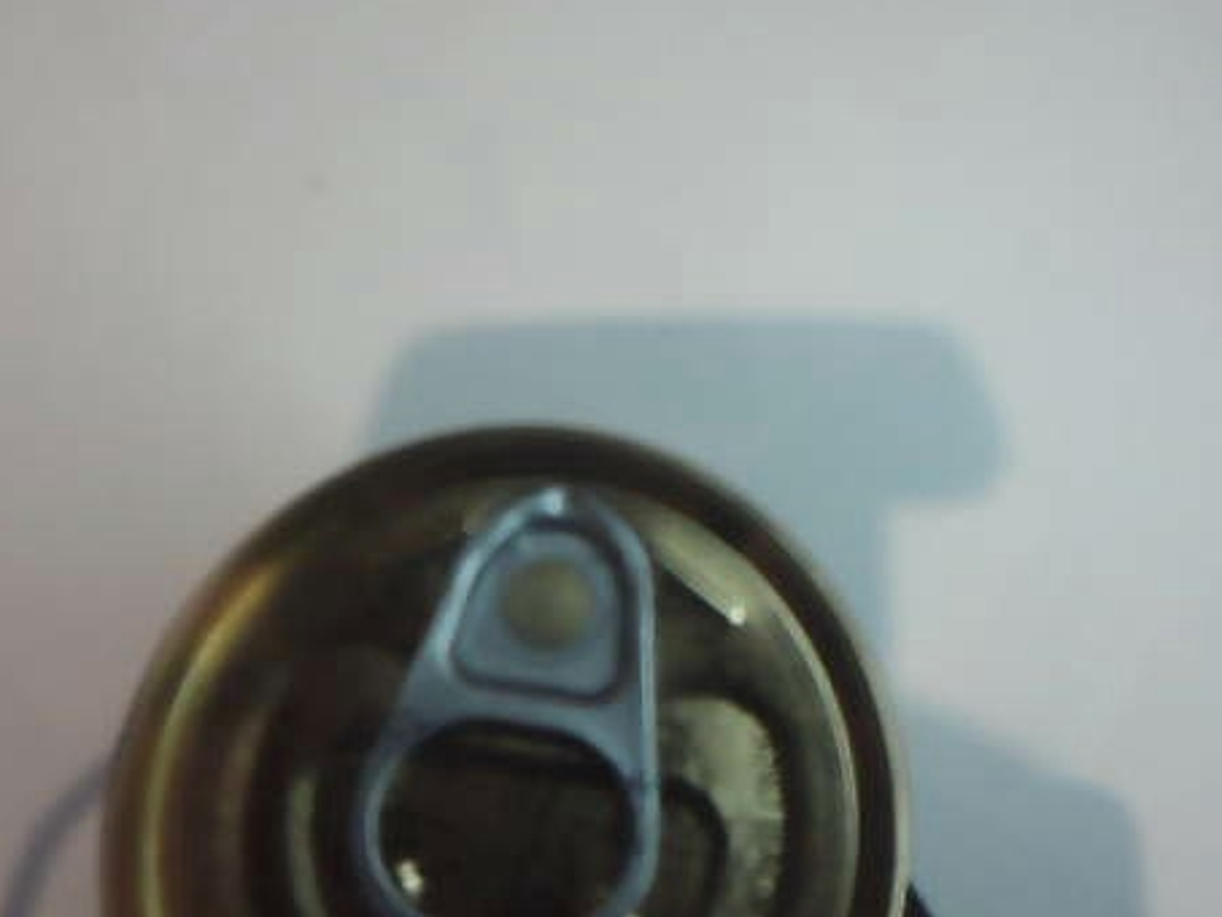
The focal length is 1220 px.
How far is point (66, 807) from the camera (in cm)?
16.0
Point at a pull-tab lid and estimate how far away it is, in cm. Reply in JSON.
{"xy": [505, 753], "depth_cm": 8.6}
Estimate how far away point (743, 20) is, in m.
0.183
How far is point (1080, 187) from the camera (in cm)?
17.2
